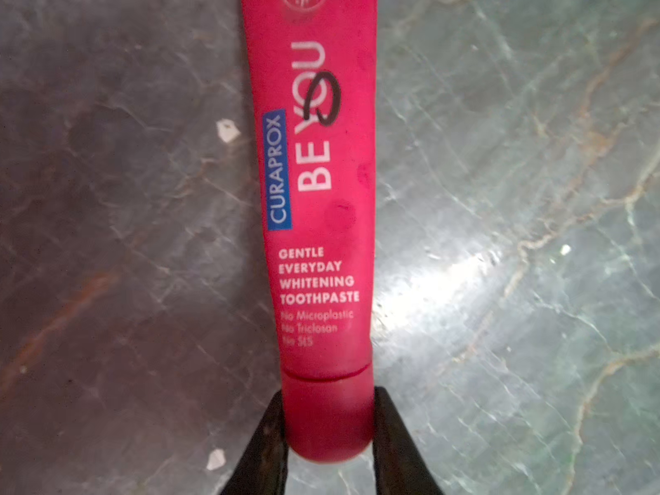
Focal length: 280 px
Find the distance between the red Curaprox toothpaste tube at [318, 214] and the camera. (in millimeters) Around 79 mm.
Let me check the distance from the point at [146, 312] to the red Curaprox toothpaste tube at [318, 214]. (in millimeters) Around 73 mm.
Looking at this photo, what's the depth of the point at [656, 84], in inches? Around 4.2 in.
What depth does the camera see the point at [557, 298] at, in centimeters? Around 11.5 cm.
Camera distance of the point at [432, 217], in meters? Around 0.106 m.
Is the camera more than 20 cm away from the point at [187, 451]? No.
